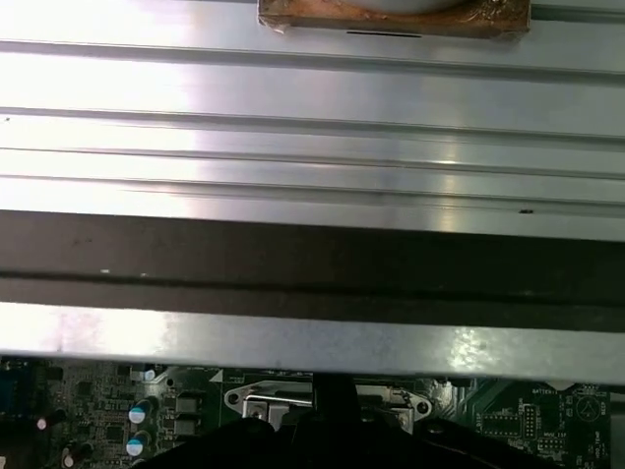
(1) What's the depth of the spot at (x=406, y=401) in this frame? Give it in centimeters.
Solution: 19.1 cm or so.
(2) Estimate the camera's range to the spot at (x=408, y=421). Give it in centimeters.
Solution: It's 19.2 cm away.
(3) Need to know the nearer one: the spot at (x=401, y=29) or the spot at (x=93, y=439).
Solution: The spot at (x=93, y=439) is in front.
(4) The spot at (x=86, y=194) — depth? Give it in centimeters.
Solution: 23.0 cm from the camera.
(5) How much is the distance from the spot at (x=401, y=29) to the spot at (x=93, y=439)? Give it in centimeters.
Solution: Around 27.7 cm.
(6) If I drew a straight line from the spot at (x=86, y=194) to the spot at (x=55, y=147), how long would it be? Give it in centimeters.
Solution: I get 3.4 cm.
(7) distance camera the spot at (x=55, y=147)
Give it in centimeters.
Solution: Looks like 23.1 cm.
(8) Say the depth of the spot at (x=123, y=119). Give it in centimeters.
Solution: About 23.2 cm from the camera.
